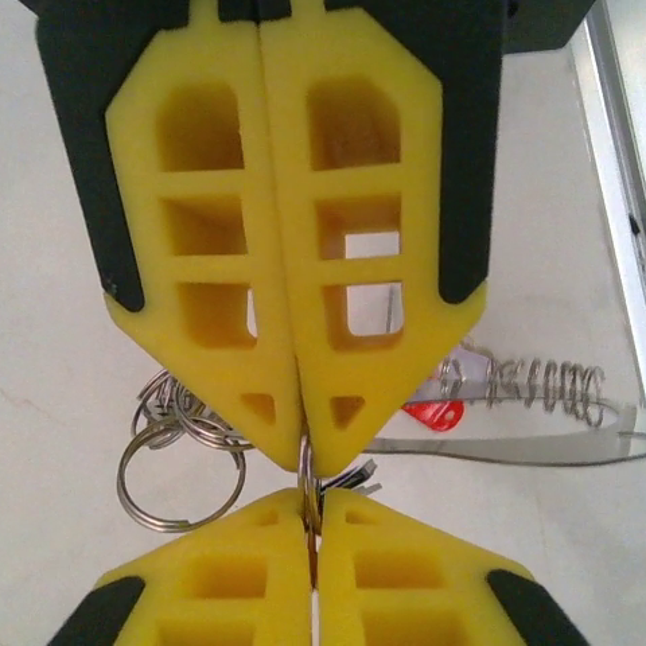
Estimate the red tag's position minus the fingertip point, component-wise along the camera axes x forward, y left, z up, in mm.
Answer:
(170, -60, -12)
Report the 3D vector pointing from the gripper's fingertips to the silvery key blade. Axes: x forward, y left, z up. Units: mm.
Answer:
(160, -115, -23)
